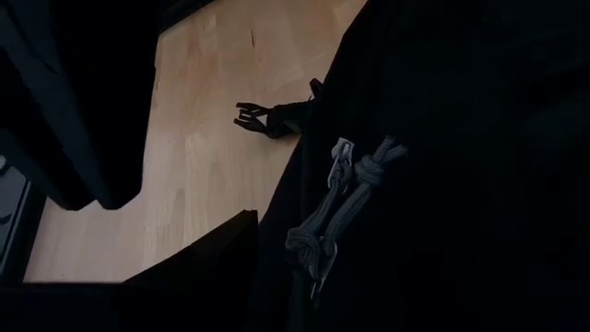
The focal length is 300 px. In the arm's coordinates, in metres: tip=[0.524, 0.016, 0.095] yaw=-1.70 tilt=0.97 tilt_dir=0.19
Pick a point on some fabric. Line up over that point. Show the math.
Fabric: pixel (457, 77)
Going straight down, the gripper lands at: (373, 268)
Offset right in the picture ≈ 0.069 m
Offset up in the picture ≈ 0.093 m
Picture right, in the arm's axes = (cos(yaw), sin(yaw)) = (cos(-1.70), sin(-1.70)) = (-0.129, -0.992)
Picture up, in the arm's axes = (-sin(yaw), cos(yaw)) = (0.992, -0.129)
Move = offset right × picture right + offset up × picture up = 0.069 × (-0.129, -0.992) + 0.093 × (0.992, -0.129) = (0.083, -0.080) m
New position = tip + move = (0.524, 0.016) + (0.083, -0.080) = (0.607, -0.064) m
Length of the move = √(0.083² + (-0.080)²) = 0.115 m
Lined up before the move (within 0.02 m)? 0.115 ≥ 0.02, so no
